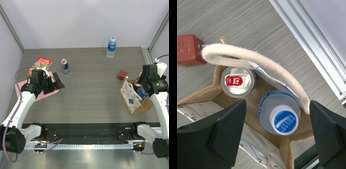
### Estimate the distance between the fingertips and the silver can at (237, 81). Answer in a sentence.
The distance from the fingertips to the silver can at (237, 81) is 9.6 cm.

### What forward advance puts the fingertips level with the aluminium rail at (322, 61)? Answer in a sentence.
The along-axis distance from the fingertips to the aluminium rail at (322, 61) works out to 22.5 cm.

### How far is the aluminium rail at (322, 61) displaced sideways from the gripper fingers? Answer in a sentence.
Laterally, the aluminium rail at (322, 61) lies away from the gripper tips by 12.2 cm to the right.

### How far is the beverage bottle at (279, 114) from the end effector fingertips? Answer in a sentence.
From the fingertips, the distance to the beverage bottle at (279, 114) comes to 1.3 cm.

